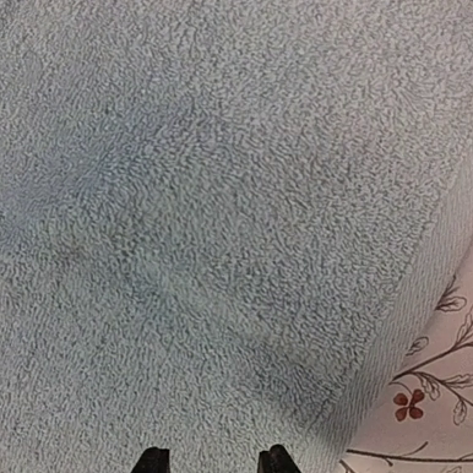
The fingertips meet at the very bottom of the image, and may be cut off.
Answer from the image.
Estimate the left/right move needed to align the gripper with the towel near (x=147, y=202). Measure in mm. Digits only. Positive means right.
-20
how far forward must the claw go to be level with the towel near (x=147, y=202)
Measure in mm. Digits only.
64
